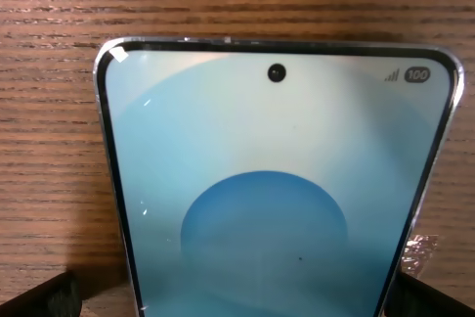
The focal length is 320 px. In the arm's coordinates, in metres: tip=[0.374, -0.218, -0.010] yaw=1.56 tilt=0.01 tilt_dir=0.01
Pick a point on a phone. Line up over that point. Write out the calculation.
Phone: pixel (273, 136)
Going straight down, the gripper lands at: (232, 289)
Error right in the image ≈ 0.008 m
Error up in the image ≈ 0.050 m
Image right, in the arm's axes = (cos(yaw), sin(yaw)) = (cos(1.56), sin(1.56)) = (0.011, 1.000)
Image up, in the arm's axes = (-sin(yaw), cos(yaw)) = (-1.000, 0.011)
Move = error right × image right + error up × image up = 0.008 × (0.011, 1.000) + 0.050 × (-1.000, 0.011) = (-0.050, 0.009) m
Target = tip + move = (0.374, -0.218) + (-0.050, 0.009) = (0.324, -0.209) m
Distance to move = √((-0.050)² + 0.009²) = 0.051 m
Lined up before the move (within 0.02 m)? 0.051 ≥ 0.02, so no
